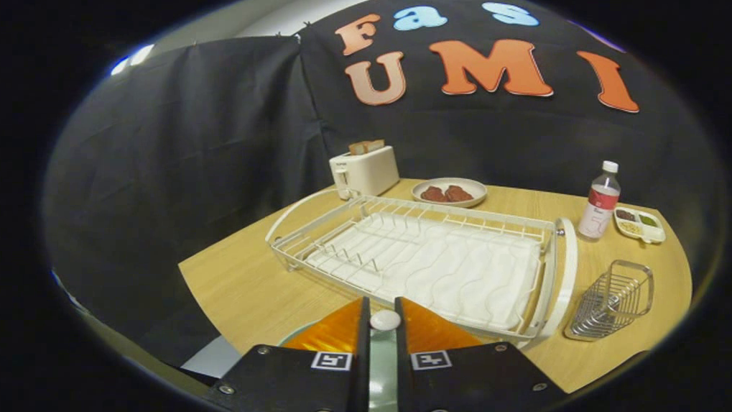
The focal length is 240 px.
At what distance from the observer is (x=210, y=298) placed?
1.175ft

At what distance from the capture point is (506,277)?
28.2cm

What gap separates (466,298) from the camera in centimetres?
26.9

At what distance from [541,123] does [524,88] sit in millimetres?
131

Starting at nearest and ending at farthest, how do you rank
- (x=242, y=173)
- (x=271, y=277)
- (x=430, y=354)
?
1. (x=430, y=354)
2. (x=271, y=277)
3. (x=242, y=173)

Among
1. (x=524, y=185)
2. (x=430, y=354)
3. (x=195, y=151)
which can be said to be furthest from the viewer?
(x=195, y=151)

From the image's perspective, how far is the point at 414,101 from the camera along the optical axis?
0.776m

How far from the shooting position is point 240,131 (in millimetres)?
906

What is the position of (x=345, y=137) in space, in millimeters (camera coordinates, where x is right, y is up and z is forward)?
(-101, 373, 1077)

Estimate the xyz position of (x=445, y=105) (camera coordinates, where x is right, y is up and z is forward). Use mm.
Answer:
(264, 399, 707)

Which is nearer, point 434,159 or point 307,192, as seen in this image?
point 434,159

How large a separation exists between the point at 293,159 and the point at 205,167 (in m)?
0.430

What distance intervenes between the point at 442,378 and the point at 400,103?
0.926 metres

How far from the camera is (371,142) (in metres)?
0.687

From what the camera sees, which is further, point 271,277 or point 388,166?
point 388,166

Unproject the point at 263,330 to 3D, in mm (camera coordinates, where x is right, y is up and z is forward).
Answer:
(-149, -199, 268)

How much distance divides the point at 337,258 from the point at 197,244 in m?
0.819

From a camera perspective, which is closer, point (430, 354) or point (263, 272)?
point (430, 354)

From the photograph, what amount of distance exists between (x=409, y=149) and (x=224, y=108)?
83.6 centimetres

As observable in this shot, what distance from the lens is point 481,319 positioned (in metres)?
0.230

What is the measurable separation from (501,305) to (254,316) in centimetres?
35.8

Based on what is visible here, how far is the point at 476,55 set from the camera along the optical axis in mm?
540

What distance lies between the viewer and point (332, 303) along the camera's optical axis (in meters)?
0.309
